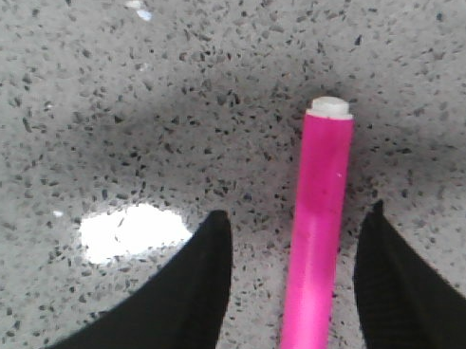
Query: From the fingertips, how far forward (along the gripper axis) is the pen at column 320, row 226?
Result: The approach-axis offset between the TCP and the pen at column 320, row 226 is 1.2 inches.
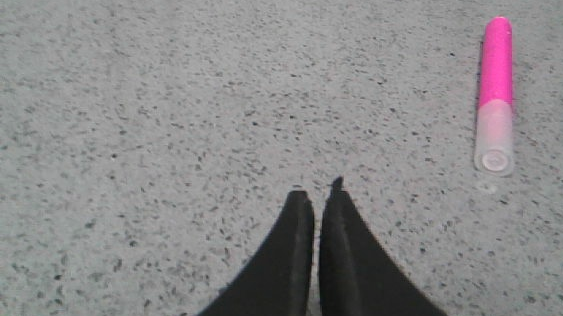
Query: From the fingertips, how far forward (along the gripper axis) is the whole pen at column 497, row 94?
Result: The approach-axis offset between the TCP and the whole pen at column 497, row 94 is 4.8 inches.
